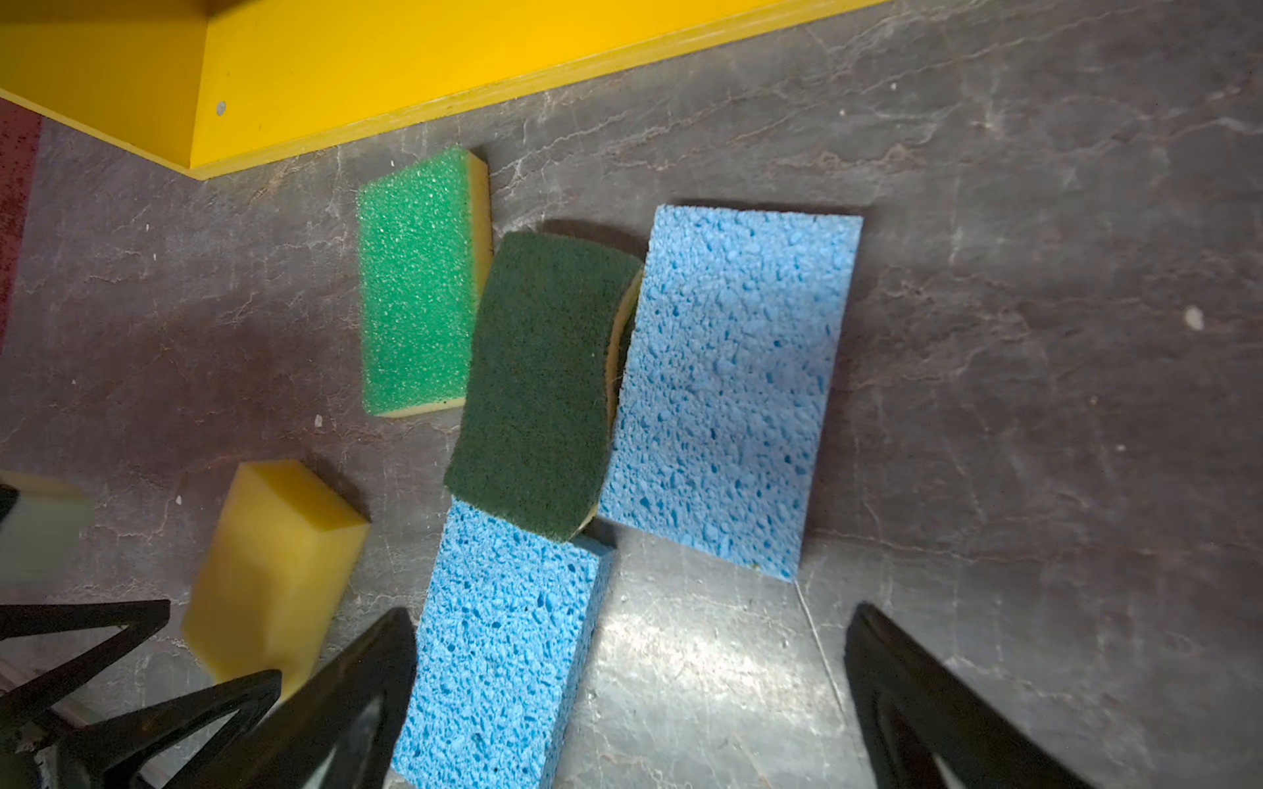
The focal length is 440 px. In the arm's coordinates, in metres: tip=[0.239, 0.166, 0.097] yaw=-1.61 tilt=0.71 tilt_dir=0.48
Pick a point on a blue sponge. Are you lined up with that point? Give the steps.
Blue sponge: at (747, 275)
Going straight down, the gripper lands at: (705, 551)
Offset right in the image ≈ 0.021 m
Offset up in the image ≈ 0.096 m
Image right, in the arm's axes = (cos(yaw), sin(yaw)) = (cos(-1.61), sin(-1.61)) = (-0.039, -0.999)
Image up, in the arm's axes = (-sin(yaw), cos(yaw)) = (0.999, -0.039)
Move = offset right × image right + offset up × image up = 0.021 × (-0.039, -0.999) + 0.096 × (0.999, -0.039) = (0.095, -0.025) m
Target = tip + move = (0.239, 0.166) + (0.095, -0.025) = (0.334, 0.141) m
Distance to move = √(0.095² + (-0.025)²) = 0.098 m
Lined up (within 0.02 m)? 0.098 ≥ 0.02, so no
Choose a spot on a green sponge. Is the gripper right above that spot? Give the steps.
Green sponge: at (563, 286)
Going straight down, the gripper lands at: (705, 551)
Offset right in the image ≈ -0.050 m
Offset up in the image ≈ 0.098 m
Image right, in the arm's axes = (cos(yaw), sin(yaw)) = (cos(-1.61), sin(-1.61)) = (-0.039, -0.999)
Image up, in the arm's axes = (-sin(yaw), cos(yaw)) = (0.999, -0.039)
Move = offset right × image right + offset up × image up = -0.050 × (-0.039, -0.999) + 0.098 × (0.999, -0.039) = (0.100, 0.046) m
Target = tip + move = (0.239, 0.166) + (0.100, 0.046) = (0.339, 0.212) m
Distance to move = √(0.100² + 0.046²) = 0.110 m
Lined up (within 0.02 m)? 0.110 ≥ 0.02, so no
